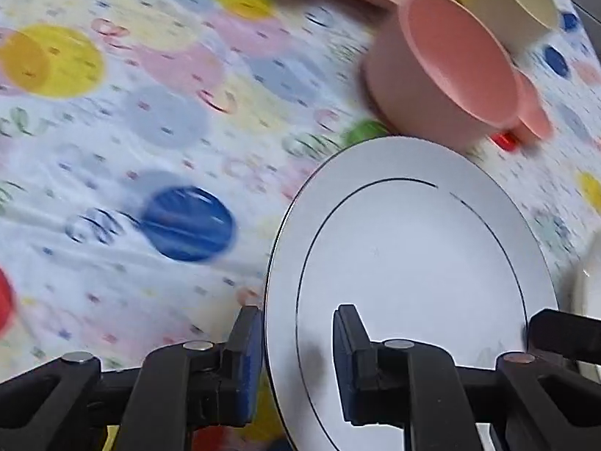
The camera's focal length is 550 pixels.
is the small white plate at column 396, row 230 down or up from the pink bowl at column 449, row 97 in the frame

Down

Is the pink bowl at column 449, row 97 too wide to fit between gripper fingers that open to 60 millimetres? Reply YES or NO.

YES

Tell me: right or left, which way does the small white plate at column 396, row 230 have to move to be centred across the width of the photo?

Left

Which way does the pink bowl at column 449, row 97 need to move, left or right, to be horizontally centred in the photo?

Left

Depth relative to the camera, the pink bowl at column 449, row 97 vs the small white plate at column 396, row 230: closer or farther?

Farther

